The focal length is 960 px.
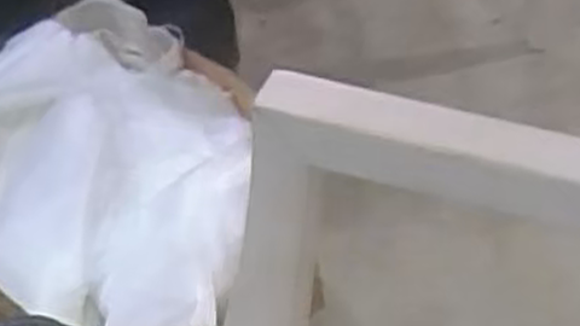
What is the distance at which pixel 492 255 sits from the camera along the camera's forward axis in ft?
3.930

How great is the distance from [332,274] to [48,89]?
16.97 inches

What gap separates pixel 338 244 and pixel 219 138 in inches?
9.90

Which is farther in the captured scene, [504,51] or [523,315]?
[504,51]

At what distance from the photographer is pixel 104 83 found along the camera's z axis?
1.121 metres

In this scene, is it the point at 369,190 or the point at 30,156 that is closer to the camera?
the point at 30,156

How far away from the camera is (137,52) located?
1.127 meters

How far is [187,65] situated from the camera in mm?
1113

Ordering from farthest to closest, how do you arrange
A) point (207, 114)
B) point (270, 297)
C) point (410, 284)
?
point (410, 284)
point (207, 114)
point (270, 297)

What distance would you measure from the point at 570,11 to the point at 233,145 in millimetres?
783

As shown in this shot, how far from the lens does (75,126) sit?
39.87 inches

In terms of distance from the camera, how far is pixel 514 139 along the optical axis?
1.422 ft

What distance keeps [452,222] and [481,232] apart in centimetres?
3.7

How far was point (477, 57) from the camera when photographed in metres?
1.540

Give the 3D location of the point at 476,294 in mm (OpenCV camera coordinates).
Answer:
(227, 159, 1194)

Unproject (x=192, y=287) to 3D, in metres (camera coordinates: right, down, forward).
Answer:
(-0.091, 0.118, 0.904)

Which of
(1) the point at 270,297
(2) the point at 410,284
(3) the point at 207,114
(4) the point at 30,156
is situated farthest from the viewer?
(2) the point at 410,284

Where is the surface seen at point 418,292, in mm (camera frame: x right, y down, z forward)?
(158, 160, 1207)

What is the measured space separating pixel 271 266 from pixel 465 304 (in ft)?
2.337

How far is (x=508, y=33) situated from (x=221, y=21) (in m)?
0.483

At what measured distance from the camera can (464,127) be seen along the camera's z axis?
0.441 meters

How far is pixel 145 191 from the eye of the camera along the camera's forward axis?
3.212 ft
